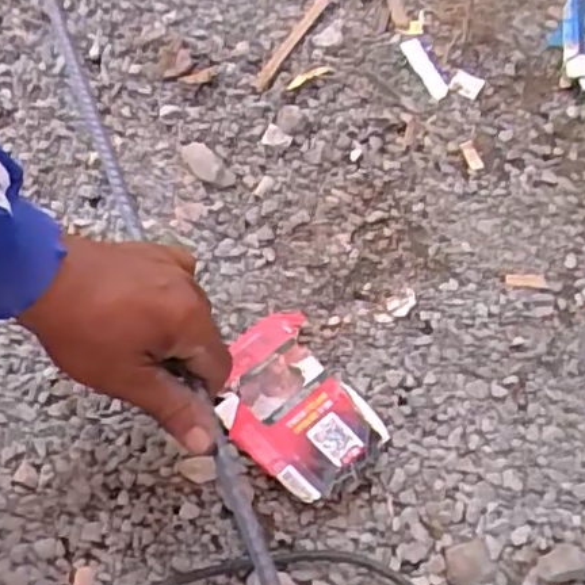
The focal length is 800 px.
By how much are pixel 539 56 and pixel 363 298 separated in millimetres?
275

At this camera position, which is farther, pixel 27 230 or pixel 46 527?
pixel 46 527

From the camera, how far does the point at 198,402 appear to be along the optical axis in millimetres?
413

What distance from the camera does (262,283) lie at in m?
0.55

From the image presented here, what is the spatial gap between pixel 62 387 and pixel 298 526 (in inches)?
6.62

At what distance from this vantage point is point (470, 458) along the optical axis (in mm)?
502

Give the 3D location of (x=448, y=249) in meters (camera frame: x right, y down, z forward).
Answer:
(0.112, -0.030, 0.571)

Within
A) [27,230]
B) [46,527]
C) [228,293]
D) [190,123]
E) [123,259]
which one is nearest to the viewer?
[27,230]

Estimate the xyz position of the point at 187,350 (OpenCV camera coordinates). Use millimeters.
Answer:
(-54, 30, 412)

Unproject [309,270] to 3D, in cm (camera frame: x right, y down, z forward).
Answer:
(1.2, -1.6, 55.8)

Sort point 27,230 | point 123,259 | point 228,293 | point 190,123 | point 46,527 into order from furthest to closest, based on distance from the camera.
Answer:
1. point 190,123
2. point 228,293
3. point 46,527
4. point 123,259
5. point 27,230

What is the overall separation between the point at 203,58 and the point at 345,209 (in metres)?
0.17

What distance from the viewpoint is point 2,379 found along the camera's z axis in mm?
496

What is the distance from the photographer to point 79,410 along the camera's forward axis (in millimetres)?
494

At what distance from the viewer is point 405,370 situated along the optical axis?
20.66 inches

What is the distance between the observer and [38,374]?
1.633 feet

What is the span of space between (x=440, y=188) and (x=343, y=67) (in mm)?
133

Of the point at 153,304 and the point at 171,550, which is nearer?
the point at 153,304

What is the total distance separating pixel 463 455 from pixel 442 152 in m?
0.23

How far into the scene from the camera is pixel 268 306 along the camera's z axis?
1.770 ft

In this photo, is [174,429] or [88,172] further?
[88,172]

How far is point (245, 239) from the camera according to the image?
22.07 inches

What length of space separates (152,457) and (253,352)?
91 millimetres
